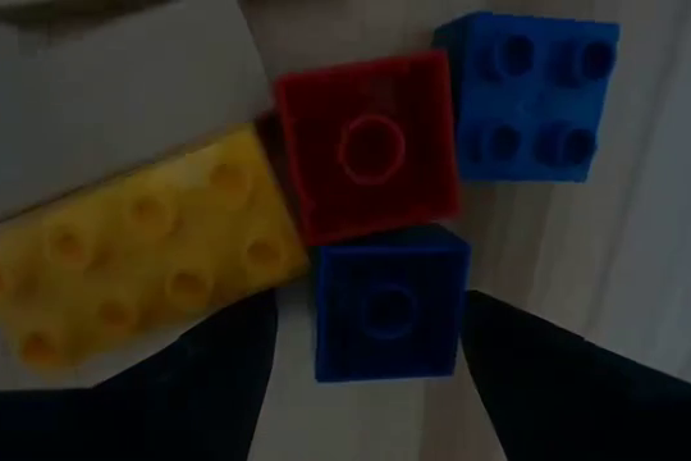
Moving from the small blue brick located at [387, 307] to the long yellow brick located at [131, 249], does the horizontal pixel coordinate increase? no
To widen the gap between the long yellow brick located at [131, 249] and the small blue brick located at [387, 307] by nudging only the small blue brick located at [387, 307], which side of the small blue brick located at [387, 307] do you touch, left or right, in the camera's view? left
